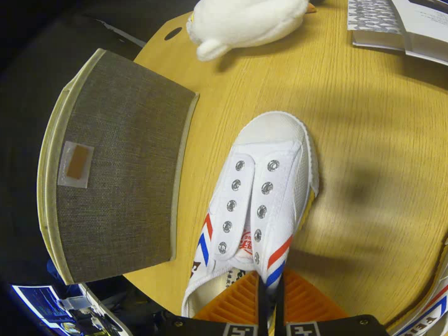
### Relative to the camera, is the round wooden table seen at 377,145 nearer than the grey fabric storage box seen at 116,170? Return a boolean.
True

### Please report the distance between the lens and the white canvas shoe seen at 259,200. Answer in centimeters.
The camera is 13.1 cm from the white canvas shoe seen at 259,200.

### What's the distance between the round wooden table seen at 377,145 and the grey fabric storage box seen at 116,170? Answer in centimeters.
Just about 25.7 cm.

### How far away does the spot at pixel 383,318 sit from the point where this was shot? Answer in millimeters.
It's roughly 99 mm from the lens.

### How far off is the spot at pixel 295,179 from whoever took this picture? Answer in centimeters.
The camera is 12.3 cm from the spot at pixel 295,179.

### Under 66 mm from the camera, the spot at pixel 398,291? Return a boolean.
False

